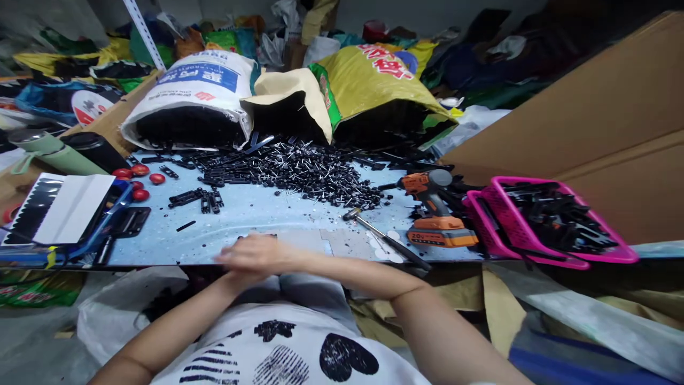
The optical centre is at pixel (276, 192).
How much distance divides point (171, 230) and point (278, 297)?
35.8 cm

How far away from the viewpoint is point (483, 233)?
0.496 meters

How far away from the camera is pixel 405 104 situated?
622 millimetres

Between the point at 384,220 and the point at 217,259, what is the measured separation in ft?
1.668

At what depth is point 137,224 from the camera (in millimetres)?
463

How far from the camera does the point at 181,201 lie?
512 mm

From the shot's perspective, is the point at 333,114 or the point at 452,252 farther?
the point at 333,114

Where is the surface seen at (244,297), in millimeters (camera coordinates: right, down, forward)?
(-76, 331, 403)

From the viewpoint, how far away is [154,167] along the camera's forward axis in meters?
0.614

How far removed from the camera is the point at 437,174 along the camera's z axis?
406 mm

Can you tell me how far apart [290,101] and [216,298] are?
85.3 centimetres

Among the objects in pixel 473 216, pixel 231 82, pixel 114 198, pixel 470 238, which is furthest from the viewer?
pixel 231 82

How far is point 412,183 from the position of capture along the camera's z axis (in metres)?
0.460

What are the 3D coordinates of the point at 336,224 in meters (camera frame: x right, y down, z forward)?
(0.180, 0.124, 0.503)

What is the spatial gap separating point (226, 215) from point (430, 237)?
1.788 ft

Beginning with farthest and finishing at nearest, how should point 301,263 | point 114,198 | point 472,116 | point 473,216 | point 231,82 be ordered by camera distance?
point 472,116 > point 231,82 > point 473,216 > point 114,198 > point 301,263

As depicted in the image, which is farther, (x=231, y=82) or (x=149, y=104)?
(x=231, y=82)

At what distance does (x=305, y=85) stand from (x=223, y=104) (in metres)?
0.263

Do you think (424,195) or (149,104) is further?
(149,104)

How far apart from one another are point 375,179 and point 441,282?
543 mm

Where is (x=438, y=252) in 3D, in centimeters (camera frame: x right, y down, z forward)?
(45.3, 21.8, 47.2)

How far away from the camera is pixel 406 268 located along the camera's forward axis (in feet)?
2.467

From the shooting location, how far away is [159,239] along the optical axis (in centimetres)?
44.0
